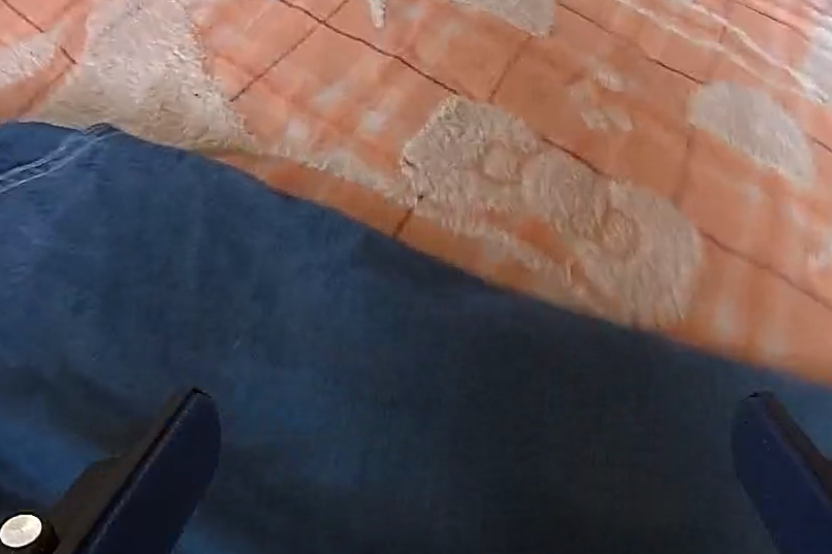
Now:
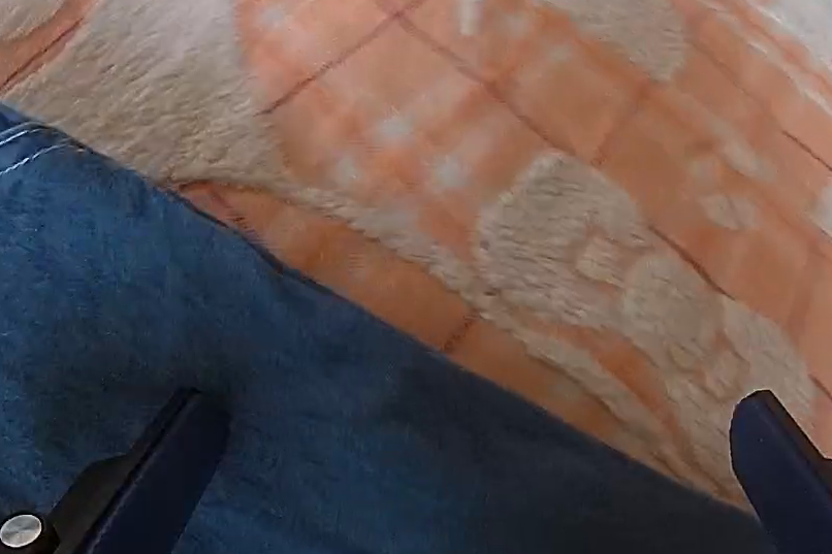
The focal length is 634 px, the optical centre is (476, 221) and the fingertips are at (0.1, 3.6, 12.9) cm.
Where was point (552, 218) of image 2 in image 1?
[460, 141]
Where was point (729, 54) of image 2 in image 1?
[595, 10]
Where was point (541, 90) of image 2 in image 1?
[440, 56]
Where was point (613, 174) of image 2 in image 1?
[505, 106]
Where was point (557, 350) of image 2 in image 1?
[476, 228]
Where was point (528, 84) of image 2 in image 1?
[428, 53]
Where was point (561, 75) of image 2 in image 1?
[454, 44]
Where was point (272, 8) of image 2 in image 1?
[224, 31]
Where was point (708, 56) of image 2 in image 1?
[577, 13]
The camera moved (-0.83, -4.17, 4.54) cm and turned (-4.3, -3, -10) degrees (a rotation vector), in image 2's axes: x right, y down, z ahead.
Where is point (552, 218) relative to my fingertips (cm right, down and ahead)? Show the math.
Same point in image 1: (460, 141)
Lens distortion: small
With the camera's turn undone = (460, 141) rotated by (4.3, 3, 10) degrees = (512, 94)
Disparity in y = 94 - 218 = -124 px
Pixels from centre = 94 - 221 = -127 px
Depth = (focal length · move down - pixels from centre · move ahead) / disparity = (634 · (-4.17) - (-127) · 4.54) / (-124) = (-2643.78 - (-576.58)) / (-124) = -2067.2 / (-124) = 16.7 cm
Right of the camera = (x - centre x) · depth / focal length = (552 - 476) · 16.7 / 634 = 2.0 cm
Down from the camera = (y - centre y) · depth / focal length = (218 - 221) · 16.7 / 634 = -0.1 cm
From the fingertips = (right, down, depth) - fingertips = (2.0, -0.1, 16.7) - (0.1, 3.6, 12.9) = (1.9, -3.7, 3.8) cm
Between the fingers? no
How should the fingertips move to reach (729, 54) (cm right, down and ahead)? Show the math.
Same point in image 1: (595, 10)
Lens distortion: large, but it has little effect on this depth
With the camera's turn undone = (595, 10) rotated by (4.3, 3, 10) degrees = (674, -19)
Disparity in y = -19 - 54 = -73 px
Pixels from centre = -19 - 221 = -240 px
Depth = (focal length · move down - pixels from centre · move ahead) / disparity = (634 · (-4.17) - (-240) · 4.54) / (-73) = (-2643.78 - (-1089.6)) / (-73) = -1554.18 / (-73) = 21.3 cm
Right of the camera ≈ 9.2 cm
Down from the camera ≈ -6.1 cm
From the fingertips = (right, down, depth) - fingertips = (9.2, -6.1, 21.3) - (0.1, 3.6, 12.9) = (9.1, -9.7, 8.4) cm
Between the fingers? no
